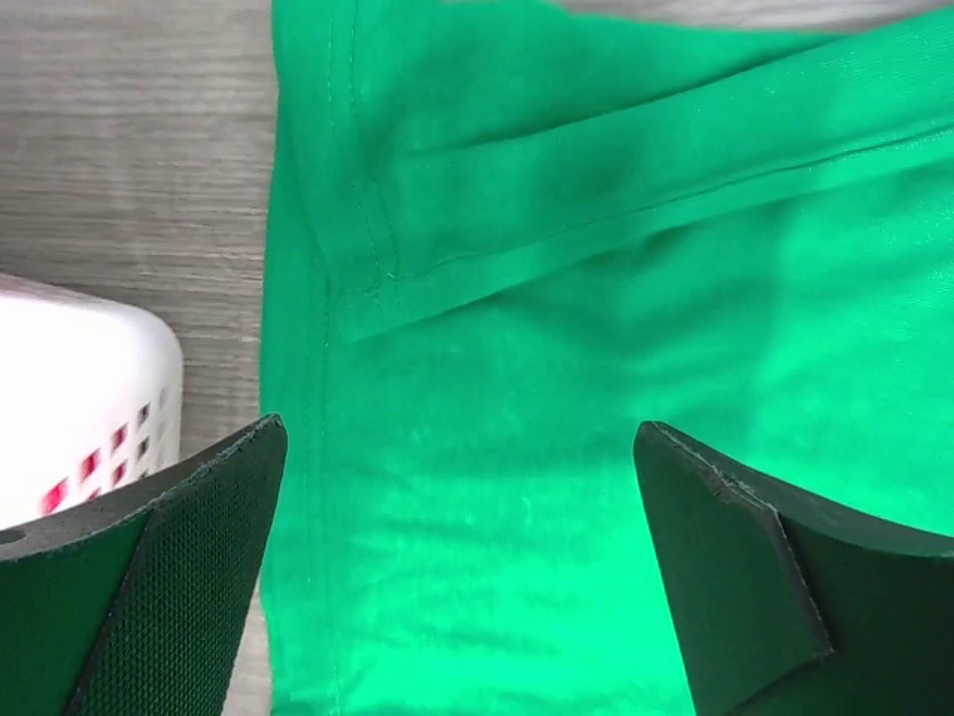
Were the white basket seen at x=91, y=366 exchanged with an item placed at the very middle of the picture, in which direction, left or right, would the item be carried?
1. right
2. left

2

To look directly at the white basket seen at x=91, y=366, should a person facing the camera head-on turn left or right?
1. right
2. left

1

